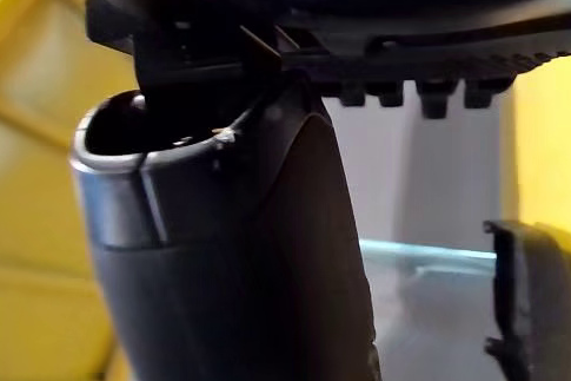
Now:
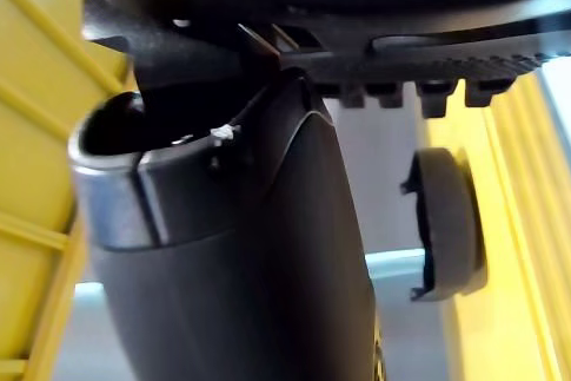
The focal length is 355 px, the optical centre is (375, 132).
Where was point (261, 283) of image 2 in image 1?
on the gripper
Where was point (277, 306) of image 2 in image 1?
on the gripper
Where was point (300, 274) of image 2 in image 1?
on the gripper
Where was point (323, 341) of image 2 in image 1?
on the gripper
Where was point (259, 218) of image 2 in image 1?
on the gripper
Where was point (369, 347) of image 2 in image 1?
on the gripper
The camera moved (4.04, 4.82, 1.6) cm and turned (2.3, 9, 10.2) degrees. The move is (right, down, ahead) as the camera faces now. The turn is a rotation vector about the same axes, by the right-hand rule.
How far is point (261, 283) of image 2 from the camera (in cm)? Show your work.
Match in image 1: it moves with the camera, so can't triangulate
Depth by eye ~ 6.4 cm
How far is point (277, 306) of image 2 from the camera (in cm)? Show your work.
Match in image 1: it moves with the camera, so can't triangulate
Depth by eye ~ 6.6 cm
